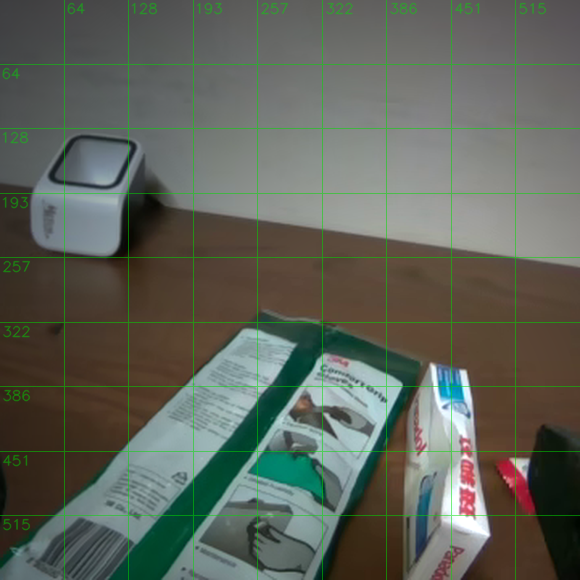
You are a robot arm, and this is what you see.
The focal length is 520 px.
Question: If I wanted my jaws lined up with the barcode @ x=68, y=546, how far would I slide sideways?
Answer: 88 mm left

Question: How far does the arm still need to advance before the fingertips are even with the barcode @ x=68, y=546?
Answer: Roughly 97 mm

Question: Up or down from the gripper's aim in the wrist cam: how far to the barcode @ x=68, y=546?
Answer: 139 mm down

